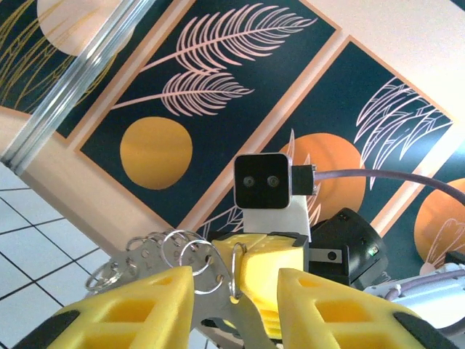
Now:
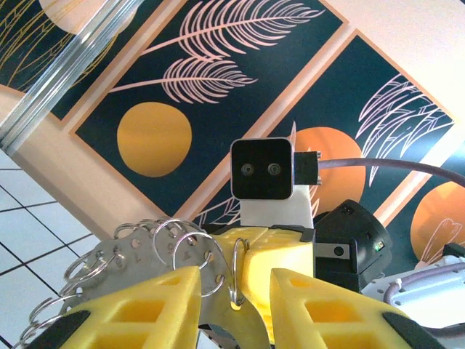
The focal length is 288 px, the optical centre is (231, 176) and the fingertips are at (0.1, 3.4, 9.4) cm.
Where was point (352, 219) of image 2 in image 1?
[347, 226]
